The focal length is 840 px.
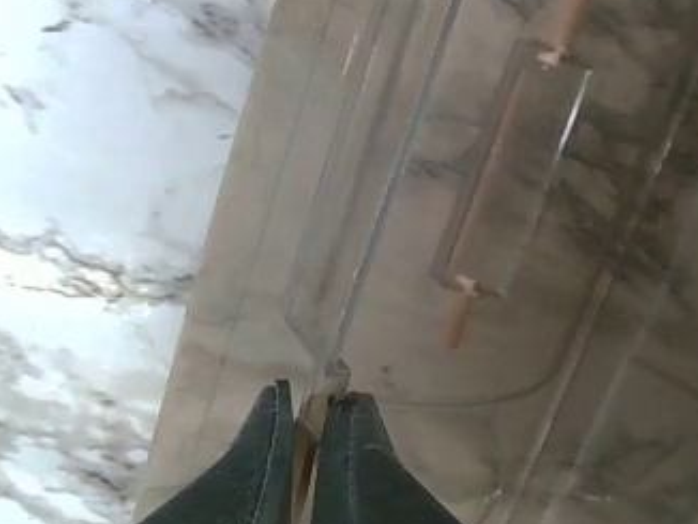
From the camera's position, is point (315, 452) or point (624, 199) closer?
point (315, 452)

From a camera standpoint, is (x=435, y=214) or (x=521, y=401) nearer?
(x=435, y=214)

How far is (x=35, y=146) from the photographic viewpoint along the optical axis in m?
0.30

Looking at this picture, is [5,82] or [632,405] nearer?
[5,82]

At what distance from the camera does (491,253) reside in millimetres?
337

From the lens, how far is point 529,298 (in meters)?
0.34

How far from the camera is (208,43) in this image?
0.976 ft

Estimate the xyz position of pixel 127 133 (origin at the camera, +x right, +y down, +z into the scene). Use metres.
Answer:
(-0.079, -0.045, 0.301)

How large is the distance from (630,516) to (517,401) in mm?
89

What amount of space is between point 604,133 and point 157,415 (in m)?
0.21

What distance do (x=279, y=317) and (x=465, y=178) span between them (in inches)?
3.56

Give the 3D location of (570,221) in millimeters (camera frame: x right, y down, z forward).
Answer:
(90, -16, 339)

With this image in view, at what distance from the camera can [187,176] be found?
12.16 inches

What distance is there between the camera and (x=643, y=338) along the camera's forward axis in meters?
0.36

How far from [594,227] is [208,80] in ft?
0.53

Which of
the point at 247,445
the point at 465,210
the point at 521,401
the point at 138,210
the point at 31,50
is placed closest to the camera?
the point at 247,445

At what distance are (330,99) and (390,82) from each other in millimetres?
23

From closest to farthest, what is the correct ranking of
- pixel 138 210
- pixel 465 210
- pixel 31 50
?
pixel 31 50 < pixel 138 210 < pixel 465 210

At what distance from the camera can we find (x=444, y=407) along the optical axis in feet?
1.16

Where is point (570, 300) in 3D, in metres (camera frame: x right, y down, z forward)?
(0.093, 0.016, 0.349)

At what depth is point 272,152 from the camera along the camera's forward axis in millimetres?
313

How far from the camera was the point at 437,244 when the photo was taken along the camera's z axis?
1.089ft

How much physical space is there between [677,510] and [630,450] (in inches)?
1.77
